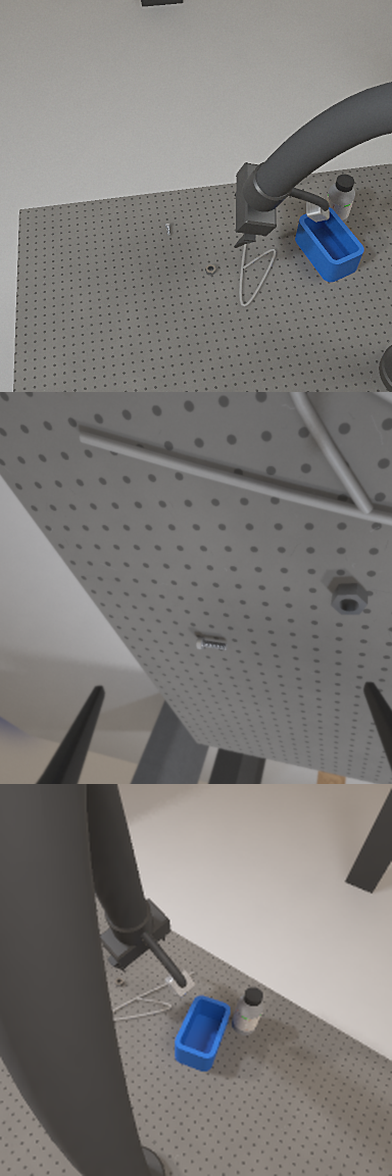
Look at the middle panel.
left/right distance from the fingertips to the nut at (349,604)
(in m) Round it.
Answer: right by 0.07 meters
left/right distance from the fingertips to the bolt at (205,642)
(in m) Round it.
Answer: left by 0.02 meters
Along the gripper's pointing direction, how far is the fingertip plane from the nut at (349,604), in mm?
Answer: 77 millimeters
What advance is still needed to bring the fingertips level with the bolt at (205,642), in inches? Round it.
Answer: 5 inches
